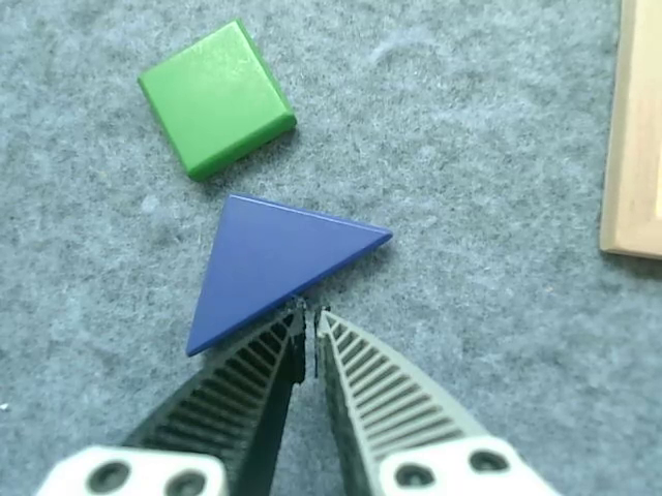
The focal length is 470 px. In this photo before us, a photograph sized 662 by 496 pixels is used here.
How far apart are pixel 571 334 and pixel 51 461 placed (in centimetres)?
15.2

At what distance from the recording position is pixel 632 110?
123 millimetres

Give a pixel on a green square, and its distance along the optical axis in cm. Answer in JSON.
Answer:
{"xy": [217, 97], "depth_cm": 13.4}

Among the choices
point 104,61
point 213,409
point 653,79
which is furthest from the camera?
point 104,61

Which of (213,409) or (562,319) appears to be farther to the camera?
(562,319)

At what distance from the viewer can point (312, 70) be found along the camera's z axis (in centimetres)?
14.2

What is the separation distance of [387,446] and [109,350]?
0.096m

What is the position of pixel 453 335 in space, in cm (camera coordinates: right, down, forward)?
(3.4, 2.4, 13.0)

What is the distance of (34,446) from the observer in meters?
0.137

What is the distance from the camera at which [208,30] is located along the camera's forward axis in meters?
0.146

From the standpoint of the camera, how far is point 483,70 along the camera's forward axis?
13.7 cm

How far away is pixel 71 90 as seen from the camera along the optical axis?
149mm

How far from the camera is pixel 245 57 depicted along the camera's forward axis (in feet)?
0.443

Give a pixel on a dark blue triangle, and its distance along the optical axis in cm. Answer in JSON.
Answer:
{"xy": [273, 262], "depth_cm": 12.7}

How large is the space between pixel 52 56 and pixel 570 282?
0.172 meters

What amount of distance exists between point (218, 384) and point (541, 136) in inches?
4.28

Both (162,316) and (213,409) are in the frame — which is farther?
(162,316)

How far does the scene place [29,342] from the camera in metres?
0.141

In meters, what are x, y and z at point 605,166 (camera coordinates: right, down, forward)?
(0.077, -0.023, 0.131)
